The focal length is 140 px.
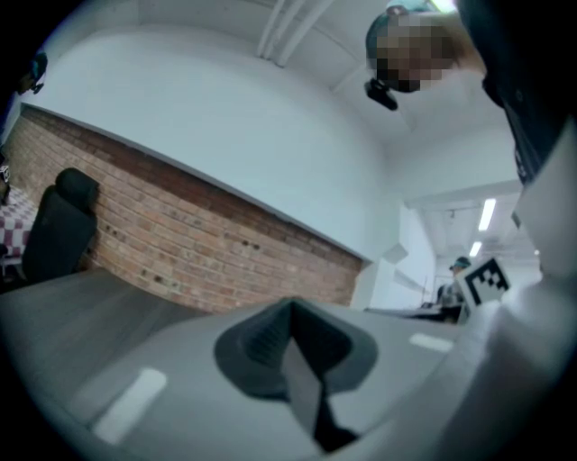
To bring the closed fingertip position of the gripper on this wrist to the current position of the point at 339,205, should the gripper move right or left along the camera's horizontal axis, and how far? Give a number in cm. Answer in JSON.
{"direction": "right", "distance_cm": 35.3}

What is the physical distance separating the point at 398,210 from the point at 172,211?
172.9 cm

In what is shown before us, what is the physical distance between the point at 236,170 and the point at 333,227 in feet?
2.21

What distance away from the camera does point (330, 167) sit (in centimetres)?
92.9

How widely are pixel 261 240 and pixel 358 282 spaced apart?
1.01 metres

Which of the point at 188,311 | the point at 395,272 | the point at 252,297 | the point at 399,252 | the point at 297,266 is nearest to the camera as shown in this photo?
the point at 188,311

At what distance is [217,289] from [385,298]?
148.6 centimetres

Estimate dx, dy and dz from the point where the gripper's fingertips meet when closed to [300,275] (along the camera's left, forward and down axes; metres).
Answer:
(-0.071, 0.784, 0.251)

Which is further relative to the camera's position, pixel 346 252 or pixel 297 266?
pixel 346 252

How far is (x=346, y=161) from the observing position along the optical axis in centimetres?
104.1

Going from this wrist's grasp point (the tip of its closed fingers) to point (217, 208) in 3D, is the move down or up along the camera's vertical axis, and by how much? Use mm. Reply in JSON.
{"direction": "up", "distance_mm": 172}

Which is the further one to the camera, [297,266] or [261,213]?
[297,266]

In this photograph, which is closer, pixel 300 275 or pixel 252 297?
pixel 252 297

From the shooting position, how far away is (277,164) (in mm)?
720

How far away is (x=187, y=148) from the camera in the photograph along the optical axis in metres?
0.50

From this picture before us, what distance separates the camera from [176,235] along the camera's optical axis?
56.9 centimetres

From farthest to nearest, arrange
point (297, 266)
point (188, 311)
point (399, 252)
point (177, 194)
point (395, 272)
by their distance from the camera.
point (395, 272) → point (399, 252) → point (297, 266) → point (177, 194) → point (188, 311)

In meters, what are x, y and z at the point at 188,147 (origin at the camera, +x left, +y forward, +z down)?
(0.475, 0.501, -0.396)

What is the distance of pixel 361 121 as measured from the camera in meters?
1.33

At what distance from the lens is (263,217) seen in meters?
0.80

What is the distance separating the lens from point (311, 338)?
0.255ft

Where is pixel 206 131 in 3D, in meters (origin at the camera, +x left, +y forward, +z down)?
(0.417, 0.541, -0.502)

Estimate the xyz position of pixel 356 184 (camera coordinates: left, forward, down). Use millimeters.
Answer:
(-583, 1073, -400)

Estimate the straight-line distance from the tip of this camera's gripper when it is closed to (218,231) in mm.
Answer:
683

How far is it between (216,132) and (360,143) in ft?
4.49

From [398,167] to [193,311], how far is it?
228.7 centimetres

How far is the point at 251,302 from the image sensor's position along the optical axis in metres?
0.72
